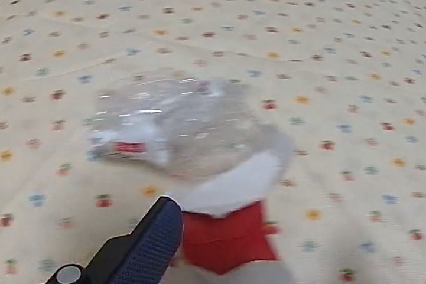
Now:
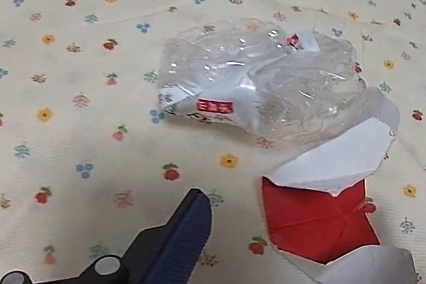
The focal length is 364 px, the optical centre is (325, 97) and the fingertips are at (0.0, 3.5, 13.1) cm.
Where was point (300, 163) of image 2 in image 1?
[200, 192]
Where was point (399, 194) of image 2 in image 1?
[302, 217]
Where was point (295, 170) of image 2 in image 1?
[196, 198]
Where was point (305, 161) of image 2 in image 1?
[204, 190]
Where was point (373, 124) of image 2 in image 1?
[263, 158]
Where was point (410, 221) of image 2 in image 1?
[312, 241]
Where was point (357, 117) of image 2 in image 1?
[250, 152]
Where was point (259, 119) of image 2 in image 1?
[167, 157]
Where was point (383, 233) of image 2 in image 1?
[284, 251]
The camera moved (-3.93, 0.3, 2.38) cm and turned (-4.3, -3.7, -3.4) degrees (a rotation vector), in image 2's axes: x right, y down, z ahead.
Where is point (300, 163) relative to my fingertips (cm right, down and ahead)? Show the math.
Match in image 1: (200, 192)
Lens distortion: too large to triangulate
Depth ≈ 13.8 cm
Right of the camera = (x − centre x) × depth ÷ focal length = (300 − 325) × 13.8 ÷ 364 = -0.9 cm
Down from the camera = (y − centre y) × depth ÷ focal length = (163 − 97) × 13.8 ÷ 364 = 2.5 cm
From the fingertips = (right, down, depth) − fingertips = (-0.9, 2.5, 13.8) − (0.0, 3.5, 13.1) = (-0.9, -1.0, 0.7) cm
Between the fingers? maybe
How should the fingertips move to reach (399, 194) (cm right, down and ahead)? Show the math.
Match in image 1: (302, 217)
Lens distortion: small
Without the rotation = (302, 217) rotated by (4.3, 3.7, 3.4) degrees = (320, 186)
Parallax in x = 320 − 399 = -79 px
Pixels from centre = 320 − 325 = -5 px
Depth = (focal length × move right − pixels from centre × move ahead) ÷ parallax = (364 × (-3.93) − (-5) × 2.38) ÷ (-79) = (-1430.52 − (-11.9)) ÷ (-79) = -1418.62 ÷ (-79) = 18.0 cm
Right of the camera ≈ 3.8 cm
Down from the camera ≈ 5.0 cm
From the fingertips = (right, down, depth) − fingertips = (3.8, 5.0, 18.0) − (0.0, 3.5, 13.1) = (3.8, 1.5, 4.9) cm
Between the fingers? no
